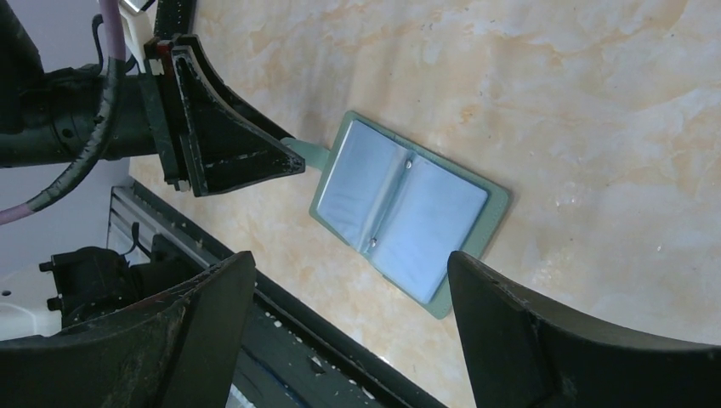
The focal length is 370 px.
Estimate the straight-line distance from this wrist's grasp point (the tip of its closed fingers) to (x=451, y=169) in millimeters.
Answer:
139

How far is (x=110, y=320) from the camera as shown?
0.079 m

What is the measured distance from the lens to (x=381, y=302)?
1.008ft

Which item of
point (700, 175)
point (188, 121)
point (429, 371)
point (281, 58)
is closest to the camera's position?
point (700, 175)

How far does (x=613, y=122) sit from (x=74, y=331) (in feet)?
0.812

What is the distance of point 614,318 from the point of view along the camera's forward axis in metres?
0.205

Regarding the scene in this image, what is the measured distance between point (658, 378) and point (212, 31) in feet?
1.729

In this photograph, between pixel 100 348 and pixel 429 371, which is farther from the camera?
pixel 429 371

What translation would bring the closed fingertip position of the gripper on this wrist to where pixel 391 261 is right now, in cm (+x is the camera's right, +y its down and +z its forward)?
(2.8, 2.3, 14.0)

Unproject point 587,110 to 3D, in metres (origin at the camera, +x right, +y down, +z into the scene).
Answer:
(0.131, -0.055, 0.211)

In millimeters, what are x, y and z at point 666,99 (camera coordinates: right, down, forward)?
(159, -56, 189)

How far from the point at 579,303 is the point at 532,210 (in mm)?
61

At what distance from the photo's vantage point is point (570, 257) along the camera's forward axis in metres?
0.219

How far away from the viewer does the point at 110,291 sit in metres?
0.400

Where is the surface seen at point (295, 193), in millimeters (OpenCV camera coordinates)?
(-66, -13, 370)

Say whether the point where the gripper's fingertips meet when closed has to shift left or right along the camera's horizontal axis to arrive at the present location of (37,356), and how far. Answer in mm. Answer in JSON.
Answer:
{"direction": "left", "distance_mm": 38}

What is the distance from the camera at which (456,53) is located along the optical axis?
0.852 feet

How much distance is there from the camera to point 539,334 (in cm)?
7.6

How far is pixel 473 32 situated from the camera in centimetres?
25.2

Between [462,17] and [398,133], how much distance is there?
93mm

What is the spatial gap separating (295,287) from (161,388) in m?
0.301

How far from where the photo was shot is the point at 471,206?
24.9 cm

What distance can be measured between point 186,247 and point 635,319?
1.646ft

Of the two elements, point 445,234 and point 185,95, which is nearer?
point 185,95

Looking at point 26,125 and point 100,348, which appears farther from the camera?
point 26,125

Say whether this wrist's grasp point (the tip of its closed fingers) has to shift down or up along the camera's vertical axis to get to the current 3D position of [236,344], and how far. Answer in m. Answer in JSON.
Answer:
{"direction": "down", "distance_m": 0.027}

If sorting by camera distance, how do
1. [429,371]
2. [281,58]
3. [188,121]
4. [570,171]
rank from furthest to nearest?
[281,58] > [429,371] > [188,121] > [570,171]
